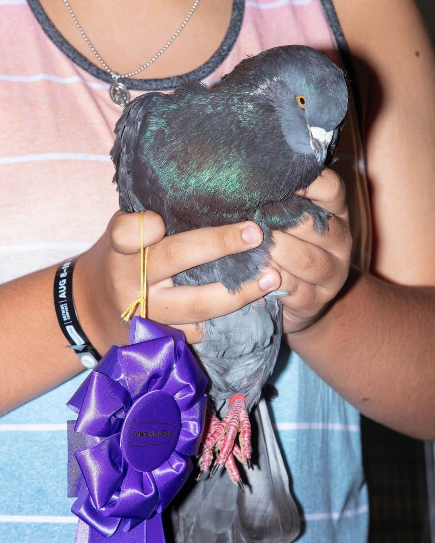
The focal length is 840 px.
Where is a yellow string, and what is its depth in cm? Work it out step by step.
Pixel: (142, 280)
Edge pixels: (129, 319), (142, 211)
Size in pixels = √((142 - 129)² + (319 - 211)²) = 109 px
Real size ≈ 5.6 cm
Distance from the camera = focal length · real size / size in pixels = 840 · 5.6 / 109 = 43.2 cm
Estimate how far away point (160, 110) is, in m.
0.464
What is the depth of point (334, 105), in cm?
43.1
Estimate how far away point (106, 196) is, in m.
0.520
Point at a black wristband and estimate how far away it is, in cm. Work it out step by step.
Pixel: (71, 315)
Edge pixels: (59, 265), (85, 367)
Size in pixels = √((85 - 59)² + (367 - 265)²) = 105 px
Real size ≈ 6.0 cm
Distance from the camera = focal length · real size / size in pixels = 840 · 6.0 / 105 = 48.0 cm
